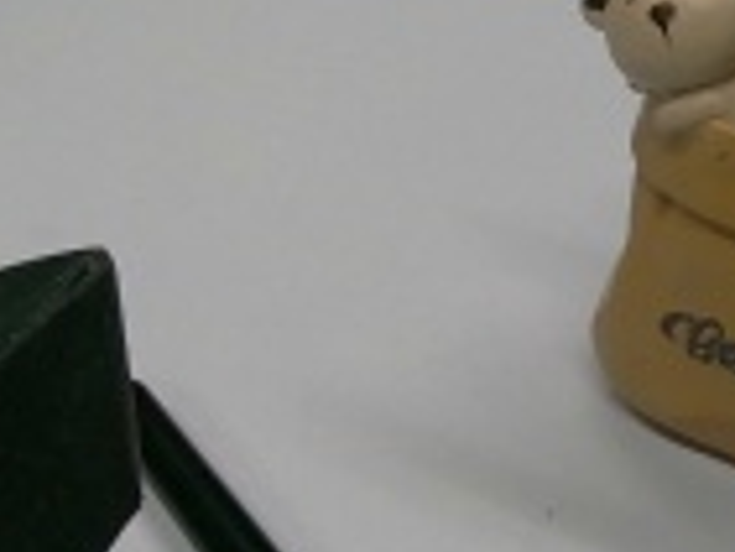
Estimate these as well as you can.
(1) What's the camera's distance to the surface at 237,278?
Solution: The surface at 237,278 sits about 0.305 m away.
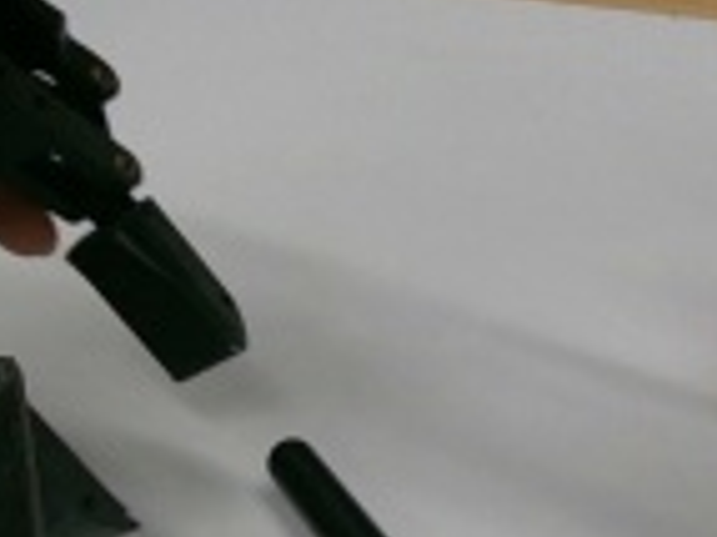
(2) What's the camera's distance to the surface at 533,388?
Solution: The surface at 533,388 sits about 0.263 m away.
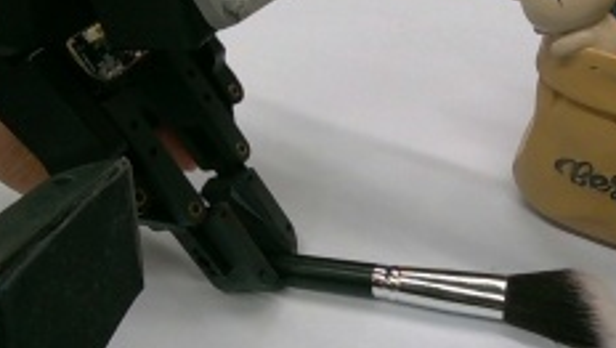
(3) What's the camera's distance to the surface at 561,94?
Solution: The surface at 561,94 sits about 0.181 m away.
